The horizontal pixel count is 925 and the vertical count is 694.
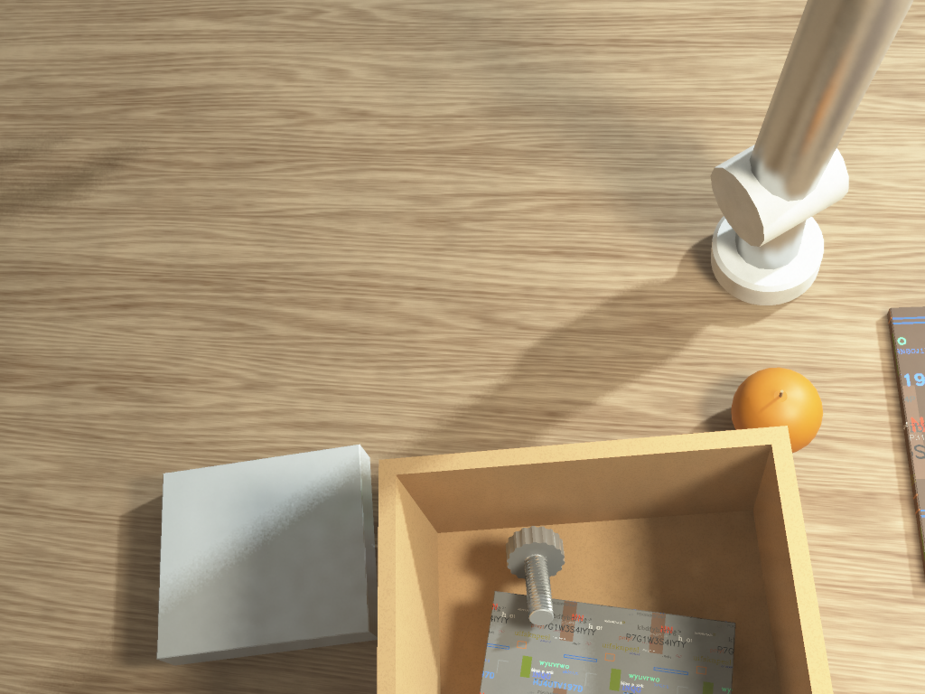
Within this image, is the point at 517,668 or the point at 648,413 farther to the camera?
the point at 648,413

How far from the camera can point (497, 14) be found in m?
1.181

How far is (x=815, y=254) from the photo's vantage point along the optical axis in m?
0.952

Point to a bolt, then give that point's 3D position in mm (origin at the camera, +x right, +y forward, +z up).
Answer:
(536,566), at (60, 850, -177)

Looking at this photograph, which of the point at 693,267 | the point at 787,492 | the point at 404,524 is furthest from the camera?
the point at 693,267

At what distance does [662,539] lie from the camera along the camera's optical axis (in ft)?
2.951

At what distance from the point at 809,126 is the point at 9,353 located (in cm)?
81.9

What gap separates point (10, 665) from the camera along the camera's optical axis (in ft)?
3.128

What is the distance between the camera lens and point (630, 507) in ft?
2.885

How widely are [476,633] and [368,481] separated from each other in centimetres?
16.8

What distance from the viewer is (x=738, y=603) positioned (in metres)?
0.867

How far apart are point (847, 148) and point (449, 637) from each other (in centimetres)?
60.5

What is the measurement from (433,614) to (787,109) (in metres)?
0.485

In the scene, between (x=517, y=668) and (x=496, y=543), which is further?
(x=496, y=543)

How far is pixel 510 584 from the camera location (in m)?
0.905

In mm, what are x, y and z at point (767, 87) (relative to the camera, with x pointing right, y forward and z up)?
(313, 1079, 267)

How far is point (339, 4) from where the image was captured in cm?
122.7

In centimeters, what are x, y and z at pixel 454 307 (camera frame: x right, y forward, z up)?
(-0.8, 103.2, 3.9)
